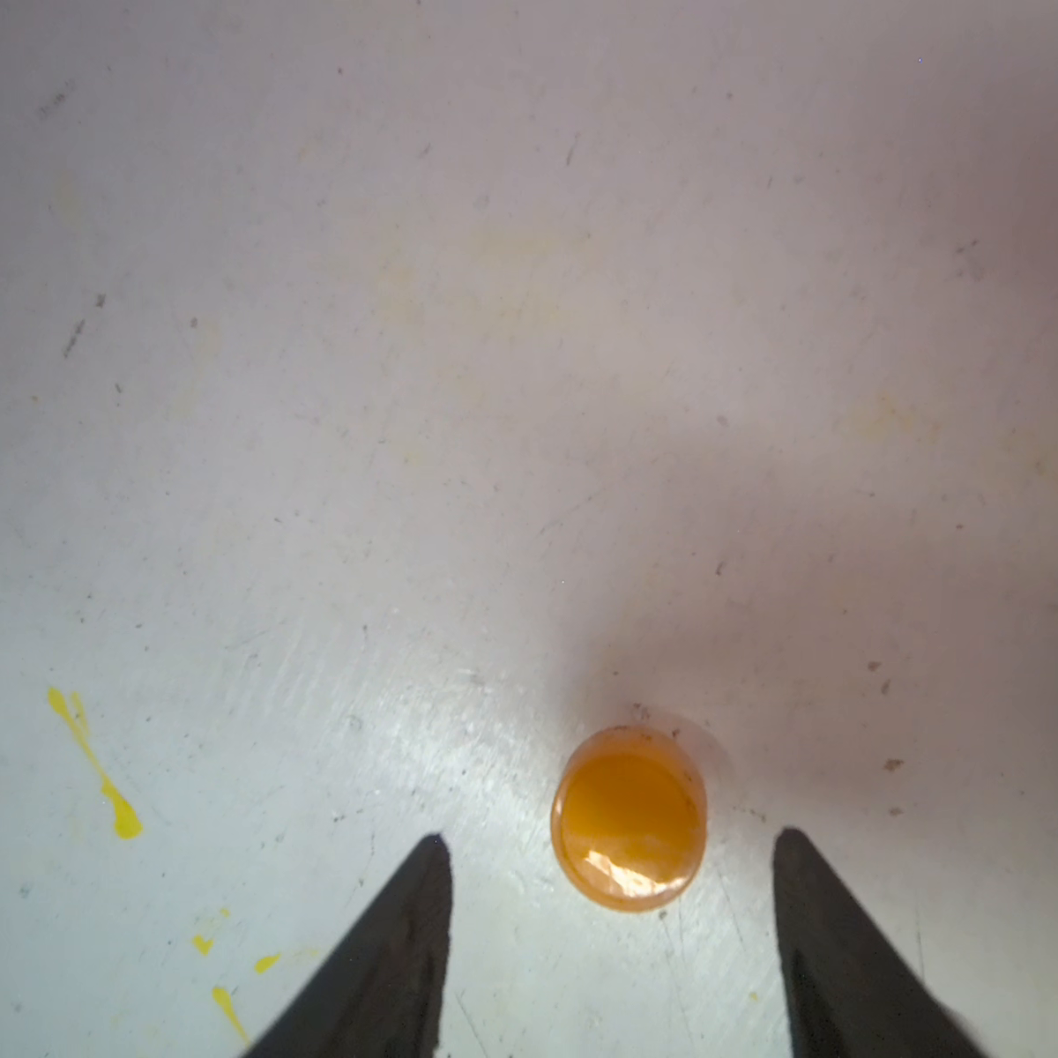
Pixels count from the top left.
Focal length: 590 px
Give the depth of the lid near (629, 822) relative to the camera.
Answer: 12.0 cm
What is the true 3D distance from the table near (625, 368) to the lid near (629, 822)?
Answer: 9.0 cm
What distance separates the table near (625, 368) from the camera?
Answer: 13.3 cm
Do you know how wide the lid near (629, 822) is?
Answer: 3.3 cm
